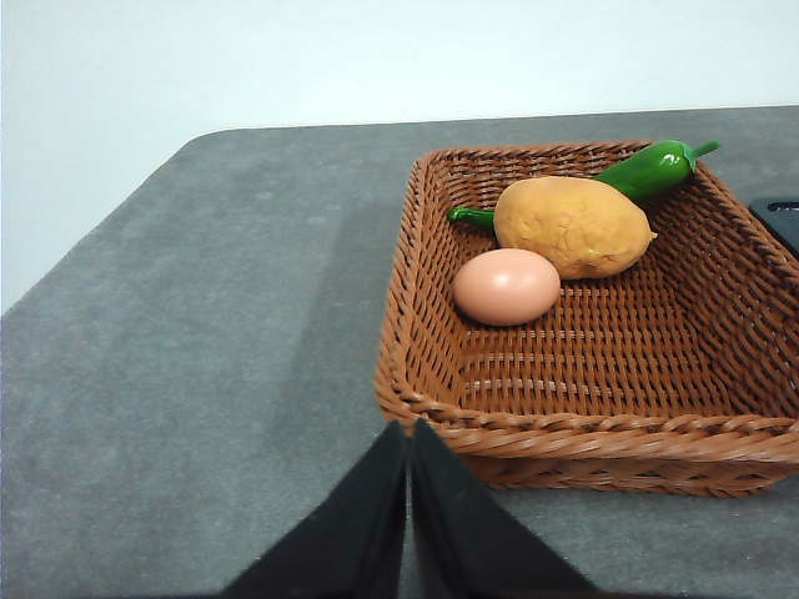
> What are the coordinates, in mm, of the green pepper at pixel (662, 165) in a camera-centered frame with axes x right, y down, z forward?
(161, -86, 363)
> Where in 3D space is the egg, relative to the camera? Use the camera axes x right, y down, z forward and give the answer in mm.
(53, -7, 300)
